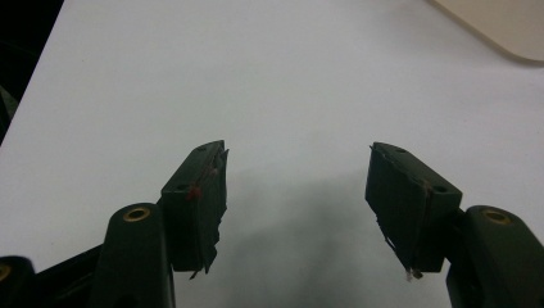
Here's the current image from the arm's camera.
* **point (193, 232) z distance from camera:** 0.069 m
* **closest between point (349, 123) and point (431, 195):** point (431, 195)
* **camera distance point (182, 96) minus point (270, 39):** -0.037 m
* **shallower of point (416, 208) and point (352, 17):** point (416, 208)
